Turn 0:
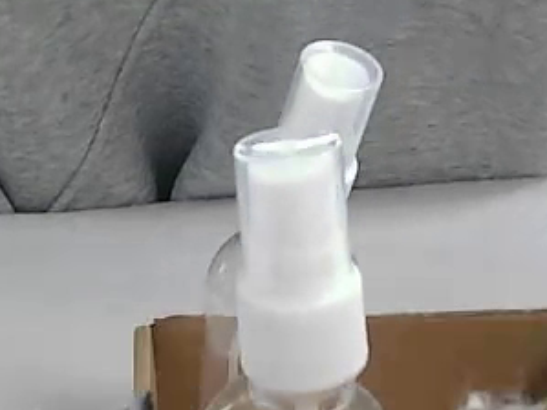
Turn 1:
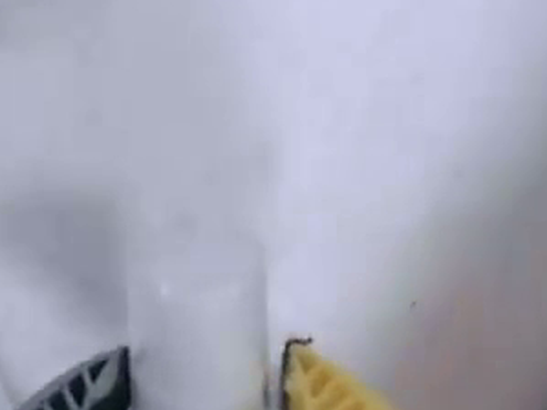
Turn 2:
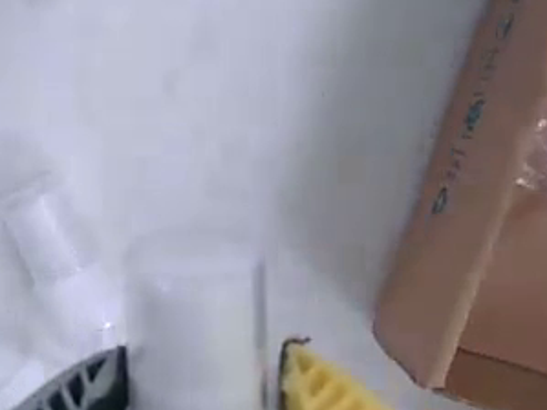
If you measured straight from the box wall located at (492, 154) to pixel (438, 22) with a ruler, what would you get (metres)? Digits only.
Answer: 0.049
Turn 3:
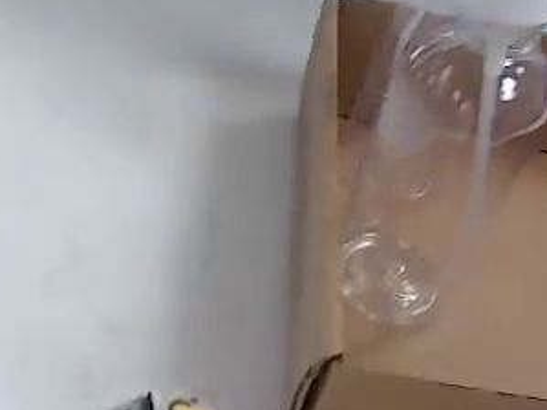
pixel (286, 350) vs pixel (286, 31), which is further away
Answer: pixel (286, 31)
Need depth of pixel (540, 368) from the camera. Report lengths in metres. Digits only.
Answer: 0.262
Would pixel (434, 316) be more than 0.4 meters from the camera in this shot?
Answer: No.
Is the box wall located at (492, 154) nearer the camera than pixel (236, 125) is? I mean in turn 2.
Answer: Yes.
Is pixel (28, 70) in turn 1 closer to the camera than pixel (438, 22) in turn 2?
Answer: Yes.
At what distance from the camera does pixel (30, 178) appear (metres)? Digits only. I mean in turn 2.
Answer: 0.217
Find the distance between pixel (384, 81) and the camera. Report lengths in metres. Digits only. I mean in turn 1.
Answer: 0.126
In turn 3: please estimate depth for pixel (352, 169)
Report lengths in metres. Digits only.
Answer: 0.308
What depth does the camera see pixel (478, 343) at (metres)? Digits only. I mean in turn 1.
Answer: 0.142
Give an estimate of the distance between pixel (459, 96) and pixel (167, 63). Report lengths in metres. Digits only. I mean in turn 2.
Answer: 0.076
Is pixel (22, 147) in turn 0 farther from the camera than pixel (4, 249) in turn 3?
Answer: Yes.
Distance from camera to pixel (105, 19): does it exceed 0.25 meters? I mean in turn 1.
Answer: No.
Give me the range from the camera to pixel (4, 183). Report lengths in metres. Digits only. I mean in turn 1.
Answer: 0.124
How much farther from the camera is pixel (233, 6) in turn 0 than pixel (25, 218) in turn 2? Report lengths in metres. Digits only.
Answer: 0.196
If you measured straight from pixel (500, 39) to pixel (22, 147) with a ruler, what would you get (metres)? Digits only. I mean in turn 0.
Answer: 0.262
